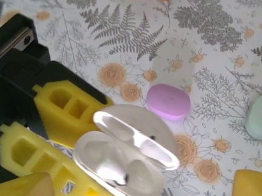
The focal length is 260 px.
How far is the closed purple case seen at [168, 100] from me, looking through this camera? Answer in cm. Roughly is fine. Somewhere near 34 centimeters.
From where this photo was taken, how far away is the point at [256, 144]? Answer in cm. Roughly is fine. Close to 33 centimeters.
Can you measure the closed purple case seen at [168, 100] to the point at [12, 33]? Answer in cm. Roughly is fine. About 23 centimeters, straight-line.
